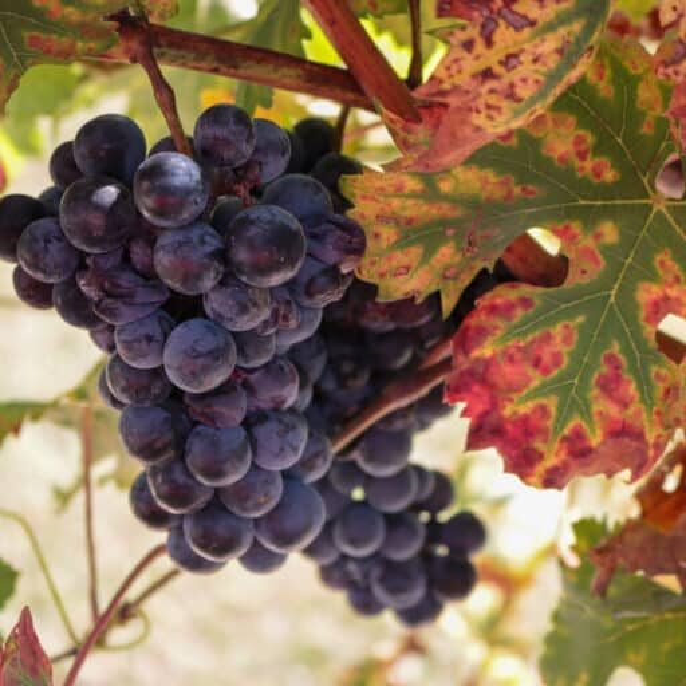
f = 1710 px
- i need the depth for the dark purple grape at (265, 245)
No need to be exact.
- 34cm.
